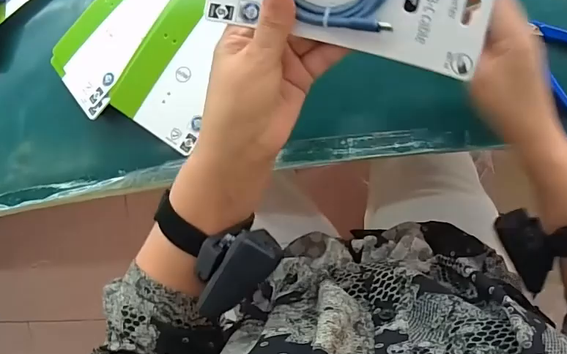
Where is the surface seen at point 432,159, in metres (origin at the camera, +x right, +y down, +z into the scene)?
(0.187, -0.025, 0.550)

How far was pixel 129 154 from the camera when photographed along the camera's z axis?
0.45 metres

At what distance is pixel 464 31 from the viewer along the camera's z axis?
25.4cm

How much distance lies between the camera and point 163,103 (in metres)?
0.42

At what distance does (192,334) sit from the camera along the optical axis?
0.33 meters

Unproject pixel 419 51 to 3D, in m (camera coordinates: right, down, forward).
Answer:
(0.083, -0.080, 0.264)

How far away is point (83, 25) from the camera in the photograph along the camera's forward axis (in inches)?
17.07

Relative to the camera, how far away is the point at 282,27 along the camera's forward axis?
0.27 m

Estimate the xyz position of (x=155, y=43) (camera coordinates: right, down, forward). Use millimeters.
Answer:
(-124, -132, 412)

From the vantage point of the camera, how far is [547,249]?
313 millimetres

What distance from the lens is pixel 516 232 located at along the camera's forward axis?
330mm

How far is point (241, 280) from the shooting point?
0.30 meters
